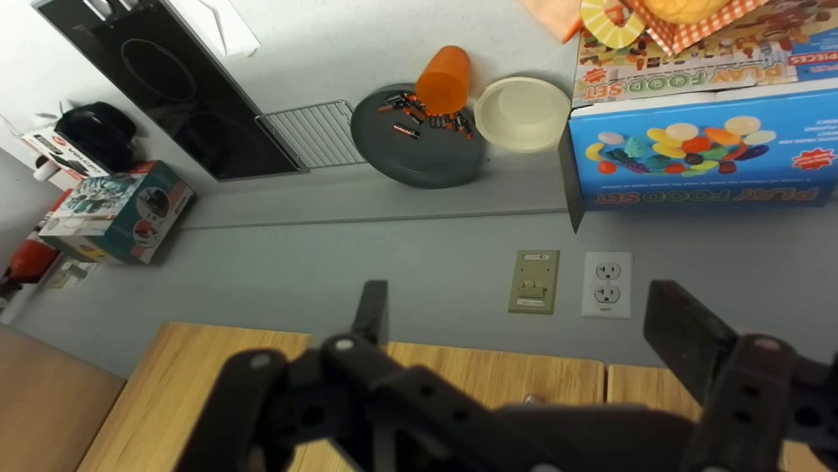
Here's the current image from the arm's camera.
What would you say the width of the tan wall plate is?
approx. 7.0cm
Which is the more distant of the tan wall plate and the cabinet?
the tan wall plate
